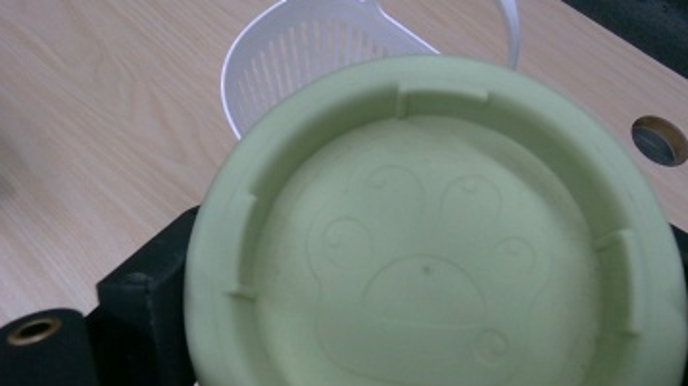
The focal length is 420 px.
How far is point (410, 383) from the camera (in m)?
0.07
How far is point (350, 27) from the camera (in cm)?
25.3
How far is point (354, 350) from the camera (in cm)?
7.1
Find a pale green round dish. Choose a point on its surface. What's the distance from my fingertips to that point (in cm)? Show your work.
Where the fingertips would meet: pixel (410, 216), depth ≈ 11.2 cm
Pale green round dish: pixel (437, 279), depth ≈ 7.3 cm
Ahead = object depth - fingertip depth = 7.3 - 11.2 = -3.9 cm
Right of the fingertips ≈ 0.2 cm
Down from the fingertips ≈ 0.9 cm
Total distance = sqrt(ahead^2 + right^2 + down^2) = sqrt((-3.9)^2 + 0.2^2 + 0.9^2) = 4.0 cm
